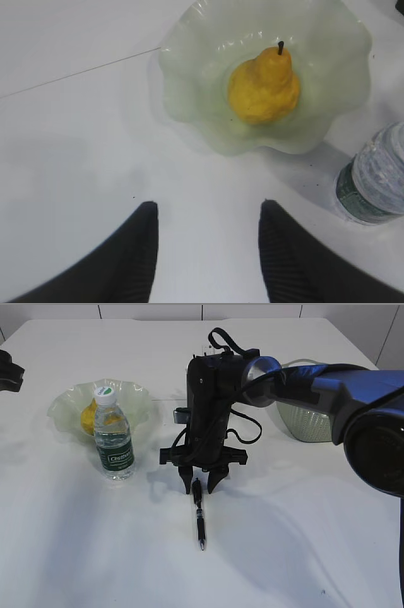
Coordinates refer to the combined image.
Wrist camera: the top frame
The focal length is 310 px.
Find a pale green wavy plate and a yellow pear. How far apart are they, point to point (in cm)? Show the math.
Pale green wavy plate: at (189, 88), depth ≈ 36.4 cm
Yellow pear: at (264, 85), depth ≈ 29.8 cm
Difference across the image ≈ 7.4 cm
Depth difference = 36.4 − 29.8 = 6.6 cm
Distance = √(difference across the image² + depth difference²) = √(7.4² + 6.6²) = 9.9 cm
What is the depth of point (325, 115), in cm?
30.7
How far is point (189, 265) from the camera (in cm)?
31.3
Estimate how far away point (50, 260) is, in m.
0.340
